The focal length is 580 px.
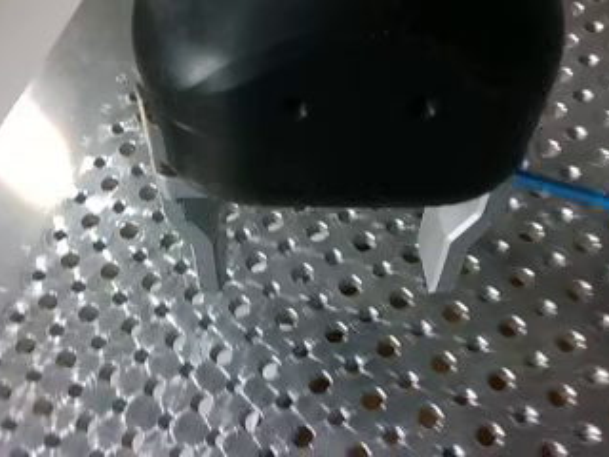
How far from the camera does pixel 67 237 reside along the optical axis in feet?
0.850

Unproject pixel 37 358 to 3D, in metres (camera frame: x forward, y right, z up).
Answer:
(0.236, -0.111, -0.054)

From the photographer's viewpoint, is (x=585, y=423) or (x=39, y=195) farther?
(x=39, y=195)

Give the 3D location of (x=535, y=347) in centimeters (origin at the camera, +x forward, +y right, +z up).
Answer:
(21.4, 8.4, -4.3)

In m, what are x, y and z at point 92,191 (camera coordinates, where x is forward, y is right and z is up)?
(0.269, -0.100, 0.017)

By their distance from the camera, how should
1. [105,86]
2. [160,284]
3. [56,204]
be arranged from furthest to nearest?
[105,86]
[56,204]
[160,284]

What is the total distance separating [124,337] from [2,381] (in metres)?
0.053

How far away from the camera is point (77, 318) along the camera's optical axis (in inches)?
9.50

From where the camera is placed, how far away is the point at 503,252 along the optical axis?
9.15 inches

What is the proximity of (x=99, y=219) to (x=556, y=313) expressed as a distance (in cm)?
19.5

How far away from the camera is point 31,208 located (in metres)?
0.269

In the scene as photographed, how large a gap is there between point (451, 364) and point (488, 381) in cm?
1.4

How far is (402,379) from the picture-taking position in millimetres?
216

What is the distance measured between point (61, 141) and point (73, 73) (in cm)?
4.4

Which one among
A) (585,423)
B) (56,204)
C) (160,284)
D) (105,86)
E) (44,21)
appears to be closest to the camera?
(585,423)

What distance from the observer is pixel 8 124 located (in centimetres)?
29.3

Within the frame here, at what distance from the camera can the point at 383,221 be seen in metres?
0.244

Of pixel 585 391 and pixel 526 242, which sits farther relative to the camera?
pixel 526 242

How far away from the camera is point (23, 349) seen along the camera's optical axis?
239mm

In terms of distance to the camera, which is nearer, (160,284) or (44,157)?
(160,284)

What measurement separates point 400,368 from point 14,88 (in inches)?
10.44

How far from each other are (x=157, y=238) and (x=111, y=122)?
0.072m

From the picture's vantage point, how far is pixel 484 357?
21.6cm
